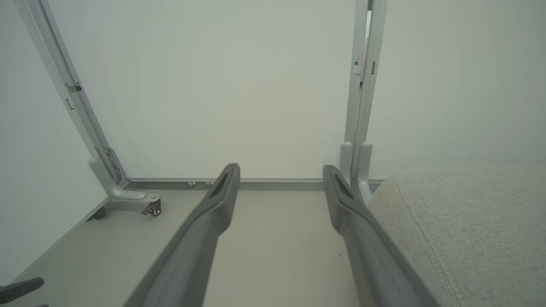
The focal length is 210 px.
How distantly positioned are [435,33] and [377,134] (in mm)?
325

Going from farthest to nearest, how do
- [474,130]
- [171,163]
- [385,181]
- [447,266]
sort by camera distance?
[171,163]
[474,130]
[385,181]
[447,266]

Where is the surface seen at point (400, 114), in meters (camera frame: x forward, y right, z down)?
(0.671, 0.418, -0.123)

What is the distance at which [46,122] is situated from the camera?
23.70 inches

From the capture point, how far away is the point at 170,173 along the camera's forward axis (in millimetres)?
903

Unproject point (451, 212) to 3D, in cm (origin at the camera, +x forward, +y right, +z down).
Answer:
(28.8, 25.4, 8.4)

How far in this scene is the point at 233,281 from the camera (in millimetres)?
574

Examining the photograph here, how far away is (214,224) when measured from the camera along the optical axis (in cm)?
8.1

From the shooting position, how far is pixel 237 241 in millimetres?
692

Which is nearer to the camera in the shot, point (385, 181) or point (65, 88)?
point (385, 181)

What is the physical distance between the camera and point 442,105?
640mm

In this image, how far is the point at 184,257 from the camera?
0.063 meters

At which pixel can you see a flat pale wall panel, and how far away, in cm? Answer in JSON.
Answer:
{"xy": [235, 85], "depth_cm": 69.2}

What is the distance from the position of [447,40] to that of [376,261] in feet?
2.486

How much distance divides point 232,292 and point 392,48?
2.658 feet

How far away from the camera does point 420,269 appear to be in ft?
0.843

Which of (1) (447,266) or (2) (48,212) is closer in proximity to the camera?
(1) (447,266)

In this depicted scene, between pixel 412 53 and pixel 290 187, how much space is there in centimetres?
62.4
